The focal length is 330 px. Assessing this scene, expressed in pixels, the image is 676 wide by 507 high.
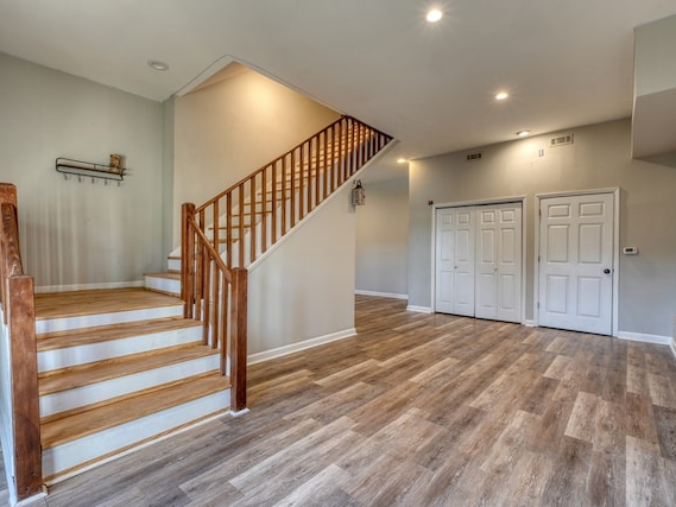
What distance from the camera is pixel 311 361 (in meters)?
3.72

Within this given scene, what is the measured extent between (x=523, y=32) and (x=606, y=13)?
0.55m

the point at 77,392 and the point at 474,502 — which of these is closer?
the point at 474,502

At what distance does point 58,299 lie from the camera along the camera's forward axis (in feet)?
10.6

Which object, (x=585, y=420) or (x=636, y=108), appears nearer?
(x=585, y=420)

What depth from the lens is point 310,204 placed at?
430cm

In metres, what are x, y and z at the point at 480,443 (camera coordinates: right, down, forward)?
(0.93, 1.24, 2.17)

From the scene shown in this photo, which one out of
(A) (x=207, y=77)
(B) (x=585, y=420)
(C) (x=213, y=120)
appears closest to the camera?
(B) (x=585, y=420)

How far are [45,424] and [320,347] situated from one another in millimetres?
2759

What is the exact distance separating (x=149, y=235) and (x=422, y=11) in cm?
399

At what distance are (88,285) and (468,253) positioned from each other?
227 inches

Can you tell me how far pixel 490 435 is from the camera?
227 centimetres

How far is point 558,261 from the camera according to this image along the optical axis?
16.9 ft

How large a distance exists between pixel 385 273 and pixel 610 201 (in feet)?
16.1

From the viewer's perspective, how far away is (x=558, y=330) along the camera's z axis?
511 cm

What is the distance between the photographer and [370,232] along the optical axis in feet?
29.5

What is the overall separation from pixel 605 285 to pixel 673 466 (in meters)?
3.47

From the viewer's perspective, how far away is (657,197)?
444cm

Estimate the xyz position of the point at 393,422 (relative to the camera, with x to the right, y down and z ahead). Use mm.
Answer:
(406, 1227, 2431)

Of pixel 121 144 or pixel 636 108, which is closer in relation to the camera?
pixel 636 108

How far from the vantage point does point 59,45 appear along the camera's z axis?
324cm

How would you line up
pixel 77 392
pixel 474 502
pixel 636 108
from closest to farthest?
pixel 474 502 → pixel 77 392 → pixel 636 108

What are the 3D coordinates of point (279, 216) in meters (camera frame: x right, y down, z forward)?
(-0.72, -0.45, 4.11)
